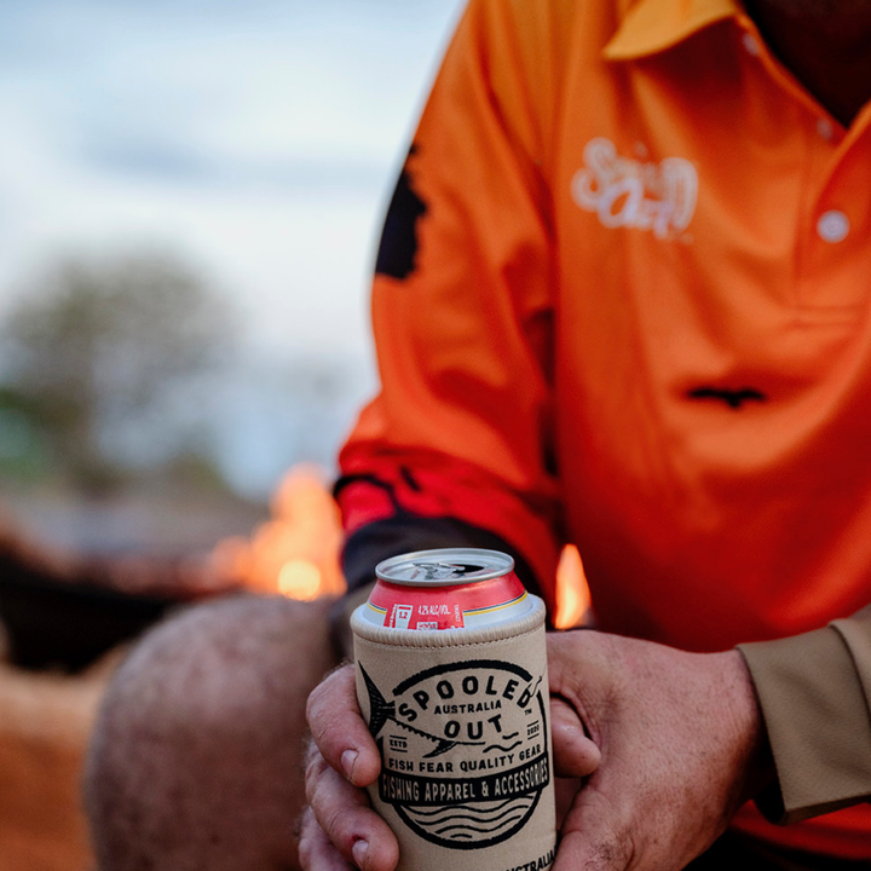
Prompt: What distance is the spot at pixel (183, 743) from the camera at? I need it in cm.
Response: 69.0

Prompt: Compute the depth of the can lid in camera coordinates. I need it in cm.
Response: 54.7

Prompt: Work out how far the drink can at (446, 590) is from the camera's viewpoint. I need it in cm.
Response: 52.2

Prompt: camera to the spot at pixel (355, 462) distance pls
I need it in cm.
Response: 77.4

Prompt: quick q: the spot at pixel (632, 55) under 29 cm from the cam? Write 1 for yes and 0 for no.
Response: 0

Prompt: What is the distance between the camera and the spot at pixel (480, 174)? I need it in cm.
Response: 78.8

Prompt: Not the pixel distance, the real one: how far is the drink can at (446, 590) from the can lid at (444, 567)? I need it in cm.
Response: 2.6

